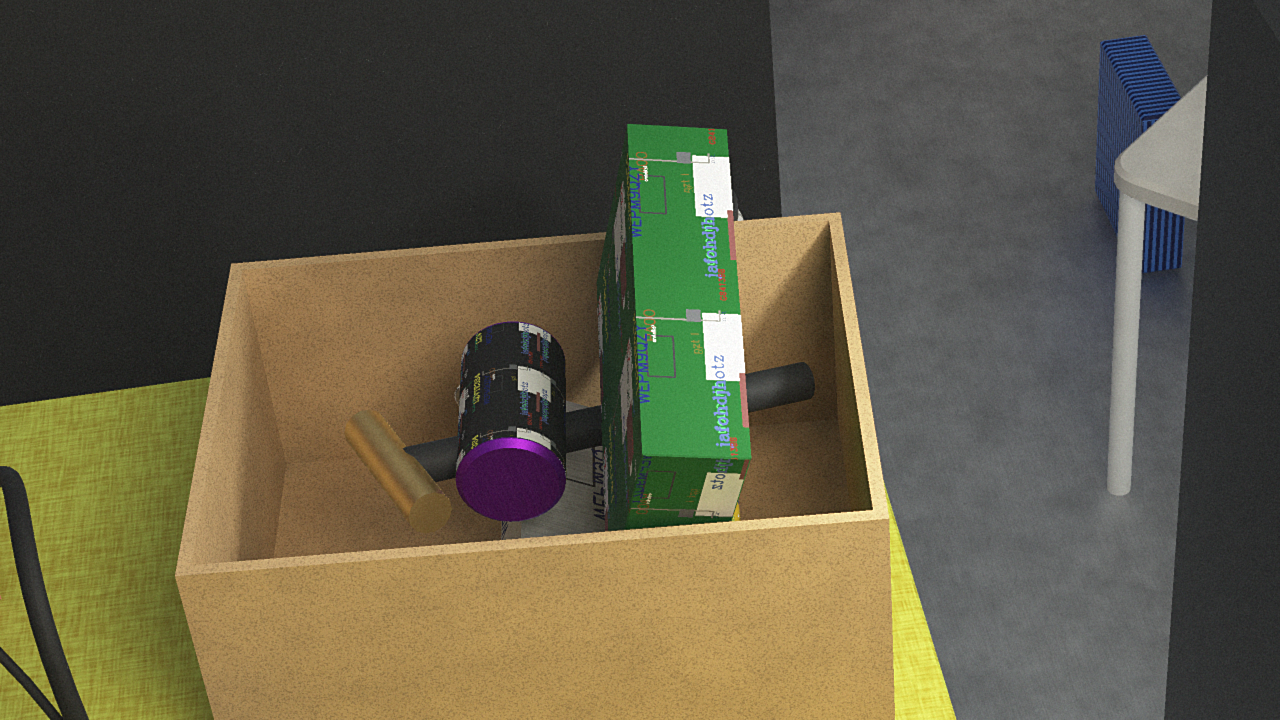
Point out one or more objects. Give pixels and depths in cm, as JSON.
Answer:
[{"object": "can", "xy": [512, 422], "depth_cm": 145.9}]

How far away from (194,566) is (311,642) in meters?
0.082

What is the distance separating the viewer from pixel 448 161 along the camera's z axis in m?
2.069

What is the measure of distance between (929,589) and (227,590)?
1.562 meters

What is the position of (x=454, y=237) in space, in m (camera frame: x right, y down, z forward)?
(-0.160, -0.106, 2.116)

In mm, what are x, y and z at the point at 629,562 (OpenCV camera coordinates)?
(-6, 114, 1377)

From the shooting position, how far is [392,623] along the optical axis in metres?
1.402

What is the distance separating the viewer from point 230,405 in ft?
5.018

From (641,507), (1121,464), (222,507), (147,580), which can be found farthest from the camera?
(1121,464)

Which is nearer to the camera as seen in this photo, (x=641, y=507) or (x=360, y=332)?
(x=641, y=507)

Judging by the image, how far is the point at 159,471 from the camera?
67.62 inches

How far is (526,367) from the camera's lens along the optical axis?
4.932 ft

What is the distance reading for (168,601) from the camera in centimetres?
161.1

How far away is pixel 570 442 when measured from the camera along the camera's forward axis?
1.507 meters

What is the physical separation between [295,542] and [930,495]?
56.72 inches

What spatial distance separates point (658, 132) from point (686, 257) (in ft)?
0.303

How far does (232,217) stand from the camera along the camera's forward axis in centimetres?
207.7

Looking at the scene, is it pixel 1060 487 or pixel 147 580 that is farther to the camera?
pixel 1060 487
